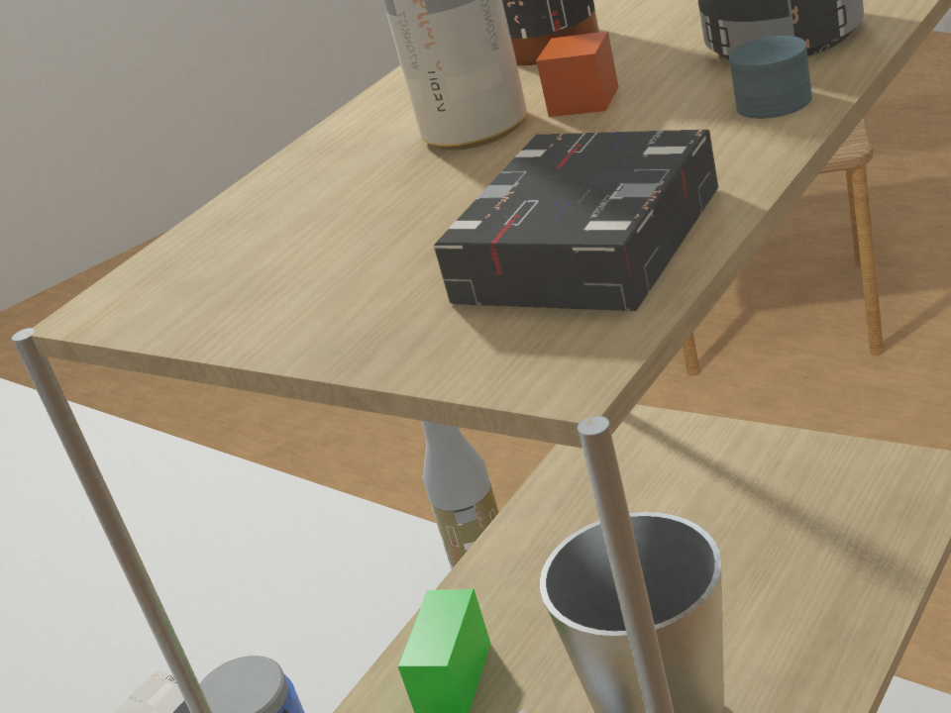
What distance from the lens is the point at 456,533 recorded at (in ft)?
4.192

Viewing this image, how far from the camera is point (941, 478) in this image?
2.732 ft

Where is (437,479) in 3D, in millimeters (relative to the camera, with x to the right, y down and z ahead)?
(-35, 113, 1252)

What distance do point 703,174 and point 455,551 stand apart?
0.814 meters

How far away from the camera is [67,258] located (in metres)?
4.154

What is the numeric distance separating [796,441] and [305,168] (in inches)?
15.82

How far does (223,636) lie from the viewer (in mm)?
1369

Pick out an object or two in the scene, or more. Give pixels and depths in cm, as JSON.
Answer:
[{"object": "box", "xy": [580, 221], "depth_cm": 48.7}, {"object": "cylinder", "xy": [771, 76], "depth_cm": 57.9}]

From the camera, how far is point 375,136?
0.684 metres

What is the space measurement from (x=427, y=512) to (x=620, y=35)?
6.778ft

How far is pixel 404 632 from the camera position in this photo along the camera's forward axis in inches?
32.63

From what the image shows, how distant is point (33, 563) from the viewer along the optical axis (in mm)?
1558

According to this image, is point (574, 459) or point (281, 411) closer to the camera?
point (574, 459)

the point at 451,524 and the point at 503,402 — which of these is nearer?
the point at 503,402

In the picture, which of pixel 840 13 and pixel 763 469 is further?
pixel 763 469

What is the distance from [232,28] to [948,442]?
8.656 feet

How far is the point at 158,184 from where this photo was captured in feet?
13.949

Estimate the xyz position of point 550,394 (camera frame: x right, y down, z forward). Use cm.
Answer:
(2.4, 1.2, 44.5)
